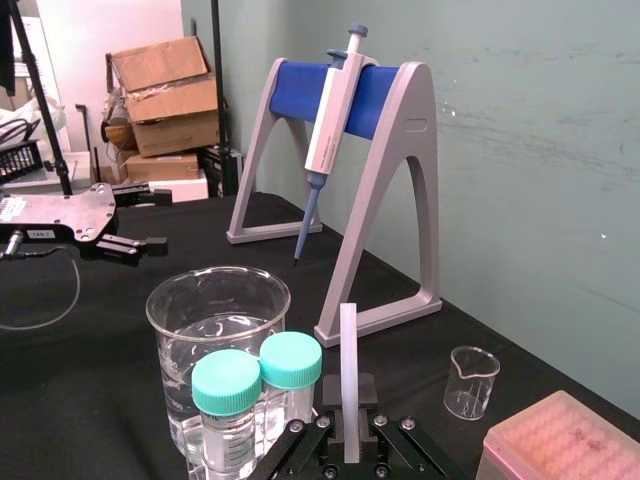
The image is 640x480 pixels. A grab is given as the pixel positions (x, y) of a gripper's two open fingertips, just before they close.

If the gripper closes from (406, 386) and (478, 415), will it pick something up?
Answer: No

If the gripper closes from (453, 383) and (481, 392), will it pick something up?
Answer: No

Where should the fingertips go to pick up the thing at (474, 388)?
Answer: [[432, 375], [504, 401]]

